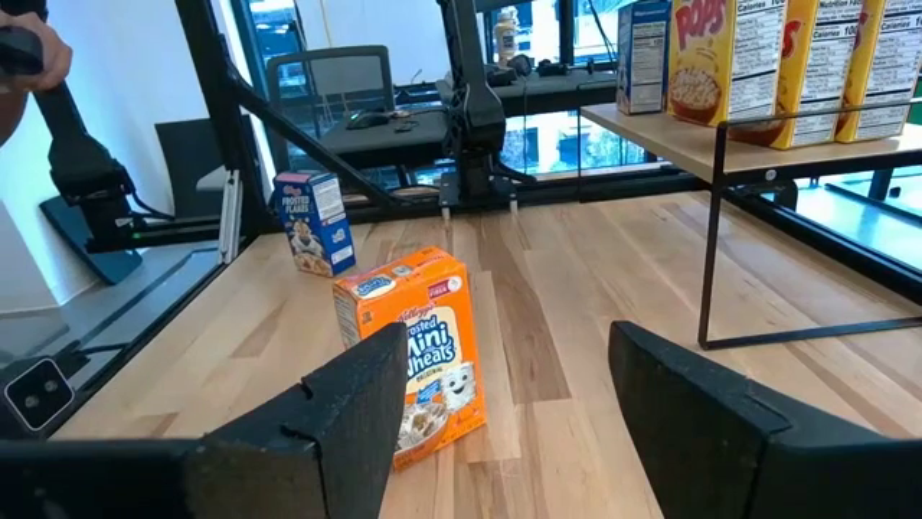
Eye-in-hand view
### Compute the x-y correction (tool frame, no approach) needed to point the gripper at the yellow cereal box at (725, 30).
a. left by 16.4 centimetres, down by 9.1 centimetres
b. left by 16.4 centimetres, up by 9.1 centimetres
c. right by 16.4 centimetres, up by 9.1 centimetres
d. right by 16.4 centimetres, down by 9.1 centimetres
c

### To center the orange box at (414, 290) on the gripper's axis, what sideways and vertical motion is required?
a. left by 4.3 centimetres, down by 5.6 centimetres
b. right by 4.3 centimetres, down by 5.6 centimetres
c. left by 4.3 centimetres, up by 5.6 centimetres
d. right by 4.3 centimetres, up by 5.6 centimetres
a

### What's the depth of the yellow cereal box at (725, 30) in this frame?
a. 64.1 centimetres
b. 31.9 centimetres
b

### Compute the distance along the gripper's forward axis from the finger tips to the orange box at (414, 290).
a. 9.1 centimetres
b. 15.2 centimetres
b

